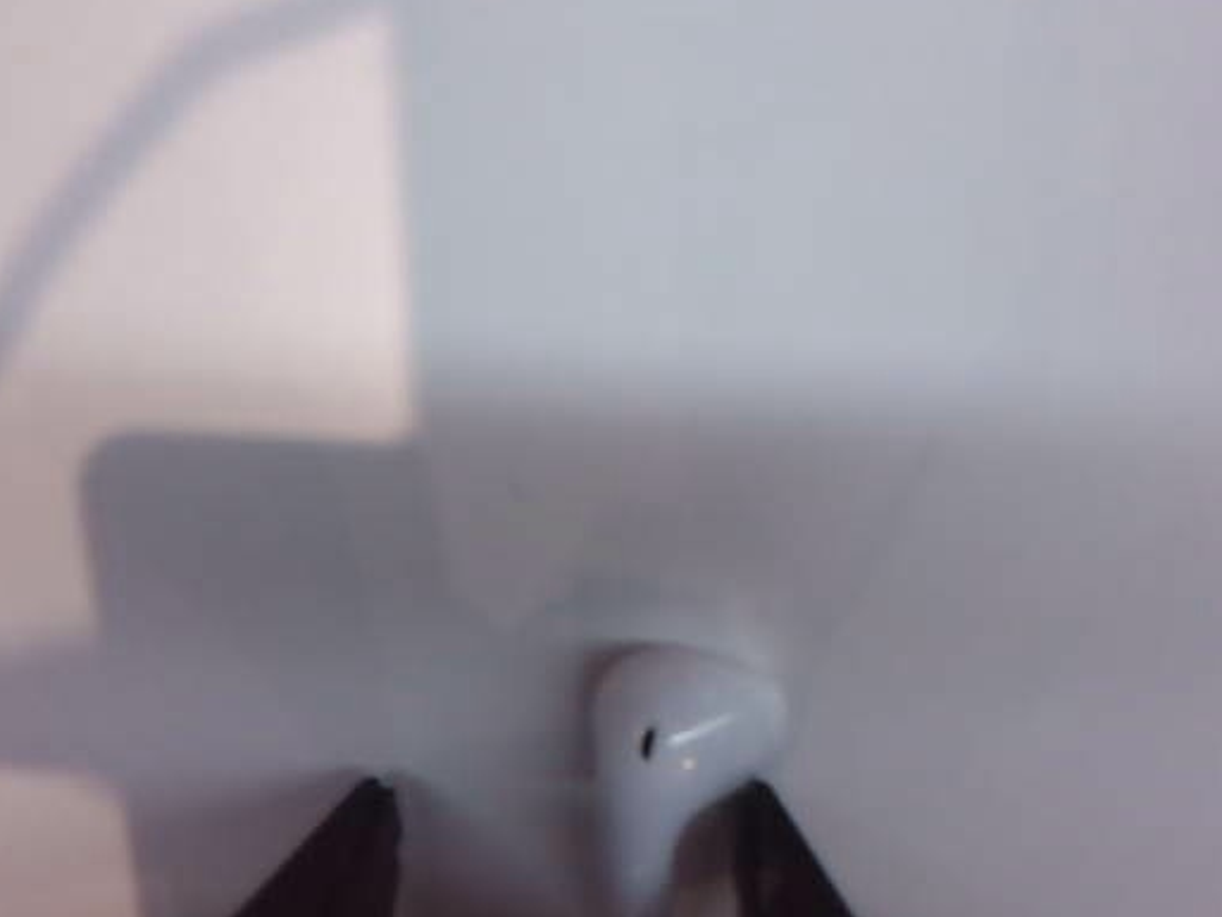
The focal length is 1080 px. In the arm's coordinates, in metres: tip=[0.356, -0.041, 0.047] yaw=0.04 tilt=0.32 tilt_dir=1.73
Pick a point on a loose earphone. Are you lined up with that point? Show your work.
Loose earphone: pixel (675, 756)
Where the gripper would land: (572, 825)
Error right in the image ≈ 0.009 m
Error up in the image ≈ 0.010 m
Image right, in the arm's axes = (cos(yaw), sin(yaw)) = (cos(0.04), sin(0.04)) = (0.999, 0.040)
Image up, in the arm's axes = (-sin(yaw), cos(yaw)) = (-0.040, 0.999)
Move = error right × image right + error up × image up = 0.009 × (0.999, 0.040) + 0.010 × (-0.040, 0.999) = (0.009, 0.010) m
Target = tip + move = (0.356, -0.041) + (0.009, 0.010) = (0.365, -0.031) m
Length of the move = √(0.009² + 0.010²) = 0.013 m
Lined up (within 0.02 m)? 0.013 < 0.02, so yes
